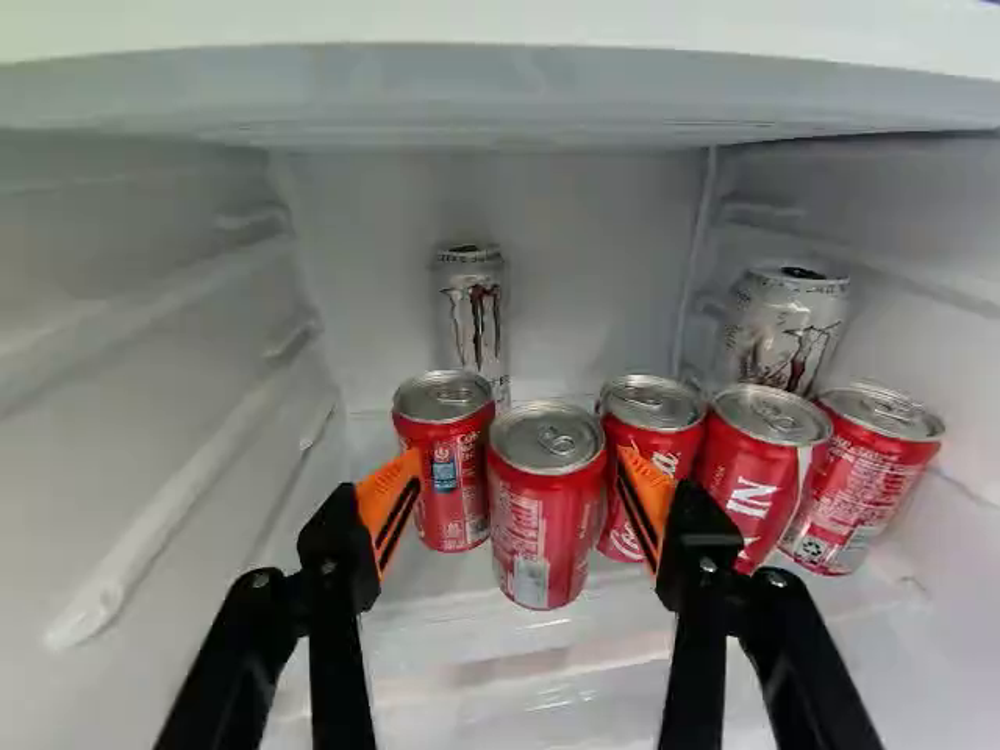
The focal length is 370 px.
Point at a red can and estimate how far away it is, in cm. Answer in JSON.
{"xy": [547, 457], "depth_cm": 16.5}
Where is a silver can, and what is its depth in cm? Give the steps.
Position in the image: (471, 280)
Endpoints: (436, 329), (503, 326)
Size in the image = √((503 − 436)² + (329 − 326)²) = 67 px
Physical size ≈ 5.7 cm
Depth = focal length × physical size ÷ size in the image = 370 × 5.7 ÷ 67 = 31.5 cm
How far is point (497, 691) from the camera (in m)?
0.174
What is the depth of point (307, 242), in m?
0.315
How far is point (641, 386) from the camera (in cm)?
21.0
